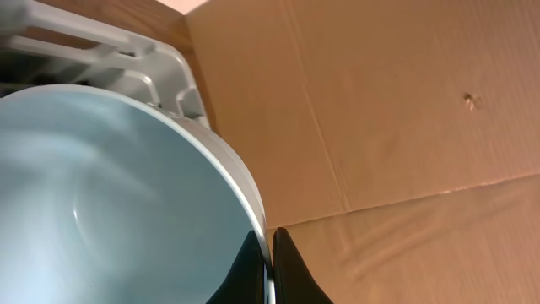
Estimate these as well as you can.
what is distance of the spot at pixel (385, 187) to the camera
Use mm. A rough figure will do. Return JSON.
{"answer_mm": 392}
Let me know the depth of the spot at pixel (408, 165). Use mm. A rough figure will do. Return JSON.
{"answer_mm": 377}
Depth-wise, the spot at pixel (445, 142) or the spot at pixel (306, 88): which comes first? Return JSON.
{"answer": "spot at pixel (445, 142)"}
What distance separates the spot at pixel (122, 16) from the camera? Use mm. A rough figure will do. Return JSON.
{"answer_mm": 350}
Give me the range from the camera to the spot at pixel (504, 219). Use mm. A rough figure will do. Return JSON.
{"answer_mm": 344}
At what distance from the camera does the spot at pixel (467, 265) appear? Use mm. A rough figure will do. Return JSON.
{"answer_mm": 366}
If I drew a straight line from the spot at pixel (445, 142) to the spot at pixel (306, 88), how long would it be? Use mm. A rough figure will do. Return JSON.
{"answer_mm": 202}
